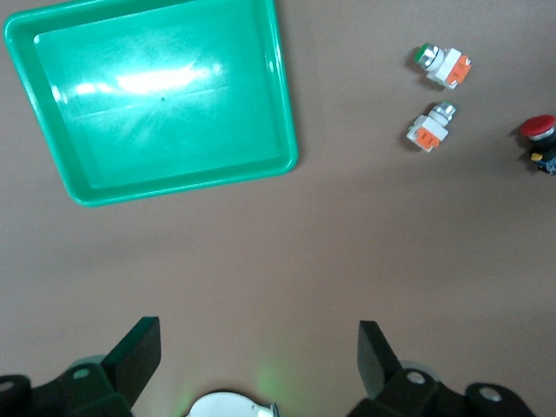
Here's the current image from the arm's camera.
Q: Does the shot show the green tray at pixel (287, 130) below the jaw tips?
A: No.
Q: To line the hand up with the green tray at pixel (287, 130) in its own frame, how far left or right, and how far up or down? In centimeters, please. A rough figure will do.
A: 2 centimeters right; 14 centimeters up.
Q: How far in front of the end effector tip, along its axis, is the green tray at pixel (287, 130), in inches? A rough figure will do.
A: 12 inches.
